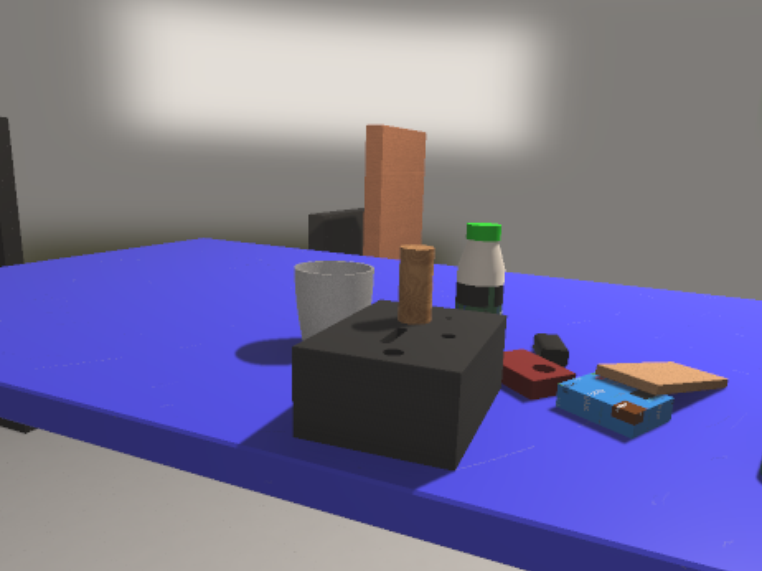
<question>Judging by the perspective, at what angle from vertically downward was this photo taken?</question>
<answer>78°</answer>
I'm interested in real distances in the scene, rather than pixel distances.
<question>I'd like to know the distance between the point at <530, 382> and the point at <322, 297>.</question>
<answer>0.194 m</answer>
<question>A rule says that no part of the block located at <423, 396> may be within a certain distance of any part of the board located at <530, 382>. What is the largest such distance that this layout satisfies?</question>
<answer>0.006 m</answer>
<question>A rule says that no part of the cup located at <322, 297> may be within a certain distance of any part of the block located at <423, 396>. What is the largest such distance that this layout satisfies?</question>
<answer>0.038 m</answer>
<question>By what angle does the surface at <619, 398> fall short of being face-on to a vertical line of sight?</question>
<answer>2°</answer>
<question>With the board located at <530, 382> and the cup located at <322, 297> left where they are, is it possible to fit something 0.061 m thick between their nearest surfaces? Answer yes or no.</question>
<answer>Yes</answer>
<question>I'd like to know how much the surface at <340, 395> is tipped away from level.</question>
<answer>90°</answer>
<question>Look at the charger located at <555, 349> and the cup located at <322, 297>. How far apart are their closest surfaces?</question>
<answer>0.161 m</answer>
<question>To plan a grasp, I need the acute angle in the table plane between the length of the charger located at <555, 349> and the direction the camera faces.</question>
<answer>6°</answer>
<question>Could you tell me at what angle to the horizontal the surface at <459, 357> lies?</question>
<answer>1°</answer>
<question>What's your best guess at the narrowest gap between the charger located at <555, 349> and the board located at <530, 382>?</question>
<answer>0.015 m</answer>
